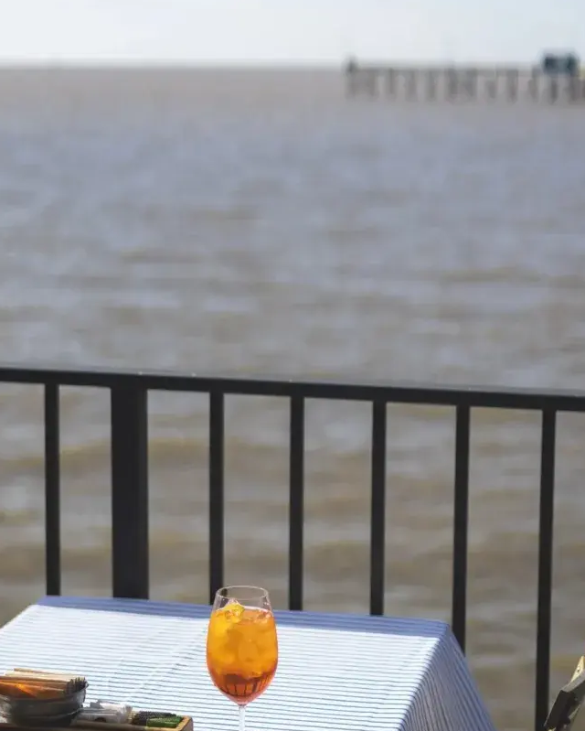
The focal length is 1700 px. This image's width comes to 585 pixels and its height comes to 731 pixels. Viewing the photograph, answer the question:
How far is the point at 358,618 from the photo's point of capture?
8.17 ft

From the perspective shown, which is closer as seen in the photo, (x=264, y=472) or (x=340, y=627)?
(x=340, y=627)

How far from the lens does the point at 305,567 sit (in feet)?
27.2

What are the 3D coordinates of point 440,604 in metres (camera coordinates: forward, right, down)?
(7.63, 0.66, 1.07)

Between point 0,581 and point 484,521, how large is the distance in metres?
2.59

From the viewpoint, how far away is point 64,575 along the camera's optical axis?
26.2 ft

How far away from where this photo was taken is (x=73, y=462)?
33.4ft

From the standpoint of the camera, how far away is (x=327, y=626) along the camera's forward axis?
244cm

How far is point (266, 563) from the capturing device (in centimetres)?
835

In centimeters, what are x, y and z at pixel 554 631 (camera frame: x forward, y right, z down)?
(721, 111, 113)

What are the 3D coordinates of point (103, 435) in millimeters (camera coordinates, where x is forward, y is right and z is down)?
(10844, -1206, 443)

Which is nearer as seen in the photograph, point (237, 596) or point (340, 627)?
point (237, 596)

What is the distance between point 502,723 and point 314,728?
166 inches

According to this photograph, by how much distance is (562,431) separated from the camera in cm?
1089

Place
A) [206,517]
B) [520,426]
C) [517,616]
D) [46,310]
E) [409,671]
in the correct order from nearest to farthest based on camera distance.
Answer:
1. [409,671]
2. [517,616]
3. [206,517]
4. [520,426]
5. [46,310]

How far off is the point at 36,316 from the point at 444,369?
497cm

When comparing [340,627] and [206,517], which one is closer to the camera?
[340,627]

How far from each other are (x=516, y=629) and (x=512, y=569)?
930 millimetres

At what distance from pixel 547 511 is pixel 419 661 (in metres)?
0.69

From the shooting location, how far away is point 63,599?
8.39 feet

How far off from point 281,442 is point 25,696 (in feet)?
28.6

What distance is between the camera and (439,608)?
7562 millimetres

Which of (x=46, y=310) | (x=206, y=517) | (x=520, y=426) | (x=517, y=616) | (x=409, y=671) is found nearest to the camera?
(x=409, y=671)
